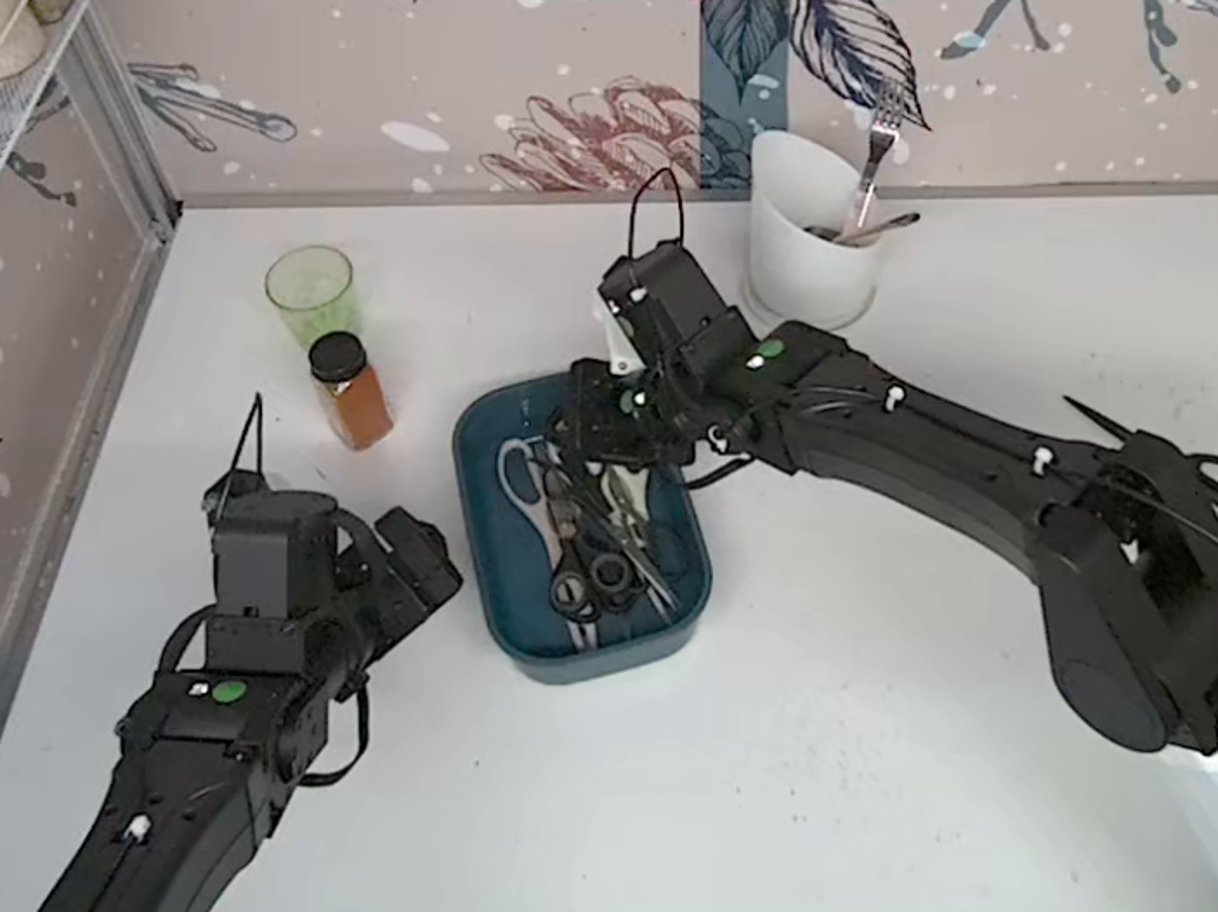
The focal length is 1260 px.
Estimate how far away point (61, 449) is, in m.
1.111
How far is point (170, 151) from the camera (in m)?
1.230
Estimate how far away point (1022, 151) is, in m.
1.244
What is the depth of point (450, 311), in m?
1.147
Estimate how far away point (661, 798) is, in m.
0.880
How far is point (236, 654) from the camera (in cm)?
65.0
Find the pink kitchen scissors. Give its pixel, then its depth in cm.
(528, 467), 101.7 cm
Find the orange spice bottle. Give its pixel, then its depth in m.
(353, 390), 1.002 m
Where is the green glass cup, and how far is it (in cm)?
(316, 288), 111.6 cm
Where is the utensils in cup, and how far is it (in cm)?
(857, 228), 108.9 cm
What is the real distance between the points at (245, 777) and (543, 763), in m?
0.347
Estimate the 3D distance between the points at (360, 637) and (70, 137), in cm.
64.1
